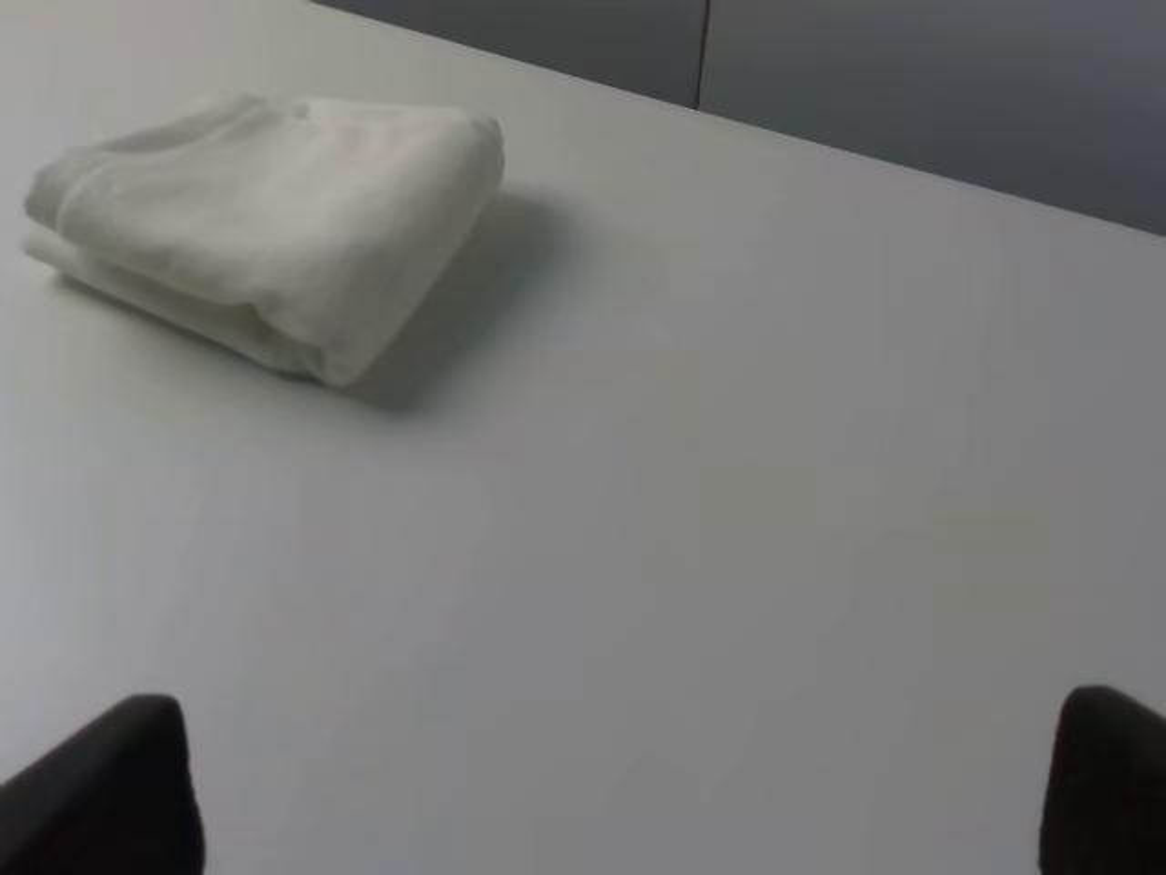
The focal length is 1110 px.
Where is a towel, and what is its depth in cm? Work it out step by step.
Location: (285, 228)
Edge pixels: (35, 221), (453, 251)
Size in pixels = sqrt((453 - 35)^2 + (251 - 221)^2) = 419 px
True size: about 18.7 cm
Distance from the camera = focal length * true size / size in pixels = 1110 * 18.7 / 419 = 49.5 cm
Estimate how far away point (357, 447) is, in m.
0.459
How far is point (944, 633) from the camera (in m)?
0.416
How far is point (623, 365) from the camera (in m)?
0.498
